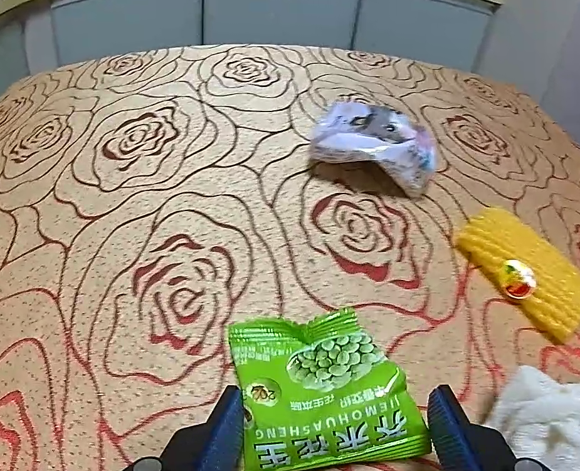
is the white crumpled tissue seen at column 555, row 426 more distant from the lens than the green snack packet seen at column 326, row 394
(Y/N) N.
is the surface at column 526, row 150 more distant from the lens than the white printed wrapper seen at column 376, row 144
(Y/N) Y.
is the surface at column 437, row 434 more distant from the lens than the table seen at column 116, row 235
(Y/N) N.
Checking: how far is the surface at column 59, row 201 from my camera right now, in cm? 20.3 centimeters.
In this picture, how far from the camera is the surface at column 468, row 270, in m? 0.179 meters.
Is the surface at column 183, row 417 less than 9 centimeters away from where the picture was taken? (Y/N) N.
